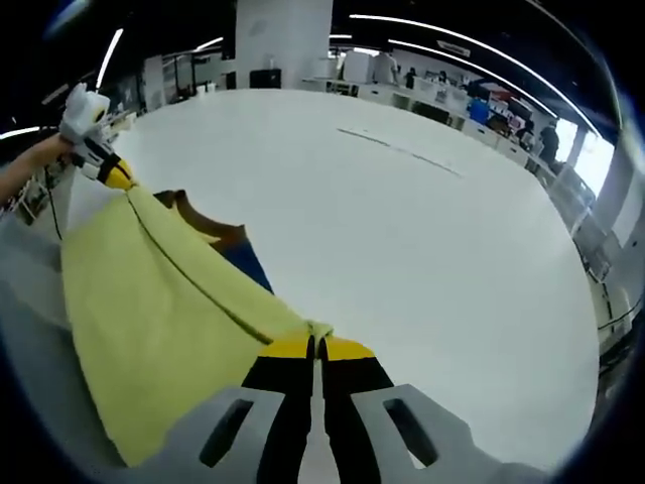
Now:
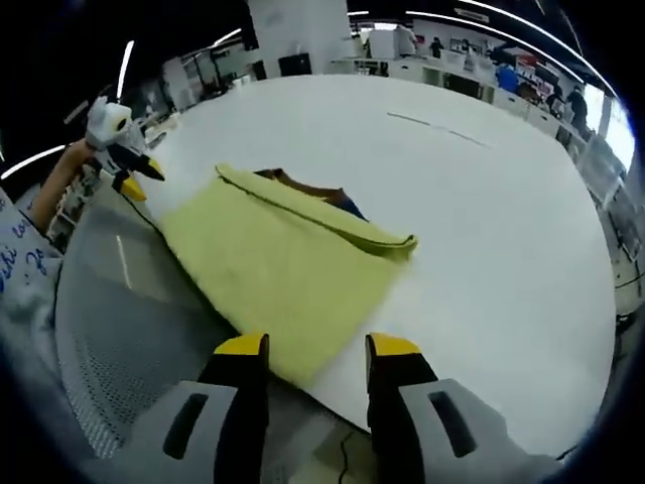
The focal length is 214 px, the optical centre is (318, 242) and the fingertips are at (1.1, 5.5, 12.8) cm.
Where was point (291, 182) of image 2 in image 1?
[190, 210]
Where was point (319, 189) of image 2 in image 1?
[218, 224]
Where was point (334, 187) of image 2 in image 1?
[236, 222]
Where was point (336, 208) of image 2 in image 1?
[220, 256]
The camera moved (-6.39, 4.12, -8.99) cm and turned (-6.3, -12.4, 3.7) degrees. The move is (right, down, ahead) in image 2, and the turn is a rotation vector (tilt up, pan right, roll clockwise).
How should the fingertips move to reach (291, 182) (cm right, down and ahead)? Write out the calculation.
Match in image 1: (190, 210)
Lens distortion: too large to triangulate
Depth by eye ≈ 32.4 cm
Right of the camera ≈ -4.2 cm
Down from the camera ≈ -9.5 cm
Offset = (right, down, depth) - fingertips = (-4.2, -9.5, 32.4) - (1.1, 5.5, 12.8) = (-5.3, -15.0, 19.6) cm
Between the fingers? no
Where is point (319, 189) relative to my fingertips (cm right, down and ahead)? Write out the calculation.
Match in image 1: (218, 224)
Lens distortion: too large to triangulate
Depth by eye ≈ 30.3 cm
Right of the camera ≈ 0.2 cm
Down from the camera ≈ -7.7 cm
Offset = (right, down, depth) - fingertips = (0.2, -7.7, 30.3) - (1.1, 5.5, 12.8) = (-0.9, -13.2, 17.5) cm
Between the fingers? no
